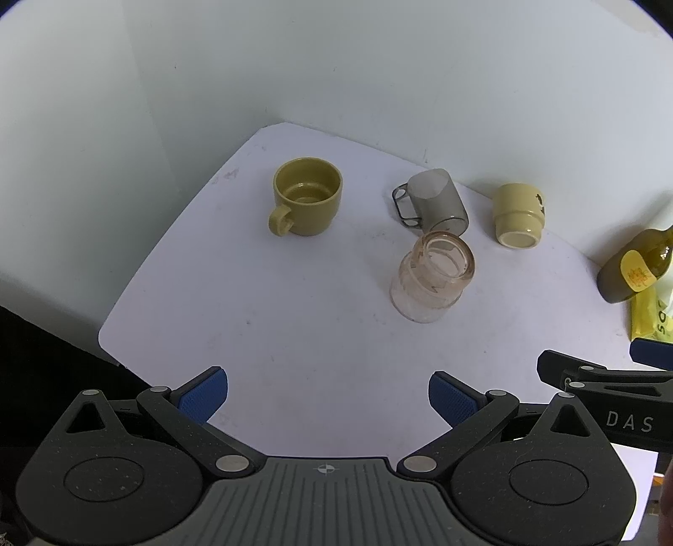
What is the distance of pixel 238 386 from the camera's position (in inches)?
13.29

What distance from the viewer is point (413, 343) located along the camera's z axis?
14.48 inches

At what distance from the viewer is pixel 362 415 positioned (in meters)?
0.33

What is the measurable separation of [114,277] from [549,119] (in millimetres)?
1103

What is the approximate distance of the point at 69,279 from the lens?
61.9 centimetres

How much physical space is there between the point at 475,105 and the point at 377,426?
46.2cm

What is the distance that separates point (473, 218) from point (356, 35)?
342mm

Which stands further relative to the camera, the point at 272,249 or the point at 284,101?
the point at 284,101

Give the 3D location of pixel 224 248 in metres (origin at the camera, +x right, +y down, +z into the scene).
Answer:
(-0.144, -0.058, 0.413)

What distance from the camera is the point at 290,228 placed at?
0.39m

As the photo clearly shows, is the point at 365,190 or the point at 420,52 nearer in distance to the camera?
the point at 420,52

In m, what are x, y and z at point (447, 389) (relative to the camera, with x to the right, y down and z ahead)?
(0.047, 0.039, 0.114)

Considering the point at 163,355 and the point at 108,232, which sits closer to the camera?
the point at 163,355

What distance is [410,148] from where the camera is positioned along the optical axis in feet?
1.62

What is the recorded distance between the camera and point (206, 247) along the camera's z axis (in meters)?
0.41

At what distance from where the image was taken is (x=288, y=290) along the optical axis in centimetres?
39.1

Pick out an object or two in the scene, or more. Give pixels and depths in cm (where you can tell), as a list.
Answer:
- yellow tissue pack (652, 314)
- smoky grey plastic cup (435, 200): 40.0 cm
- cream mug (519, 215): 38.6 cm
- olive mug (306, 202)
- olive-green bottle (634, 268)
- pinkish clear glass (432, 277)

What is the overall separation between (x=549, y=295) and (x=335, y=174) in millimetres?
367
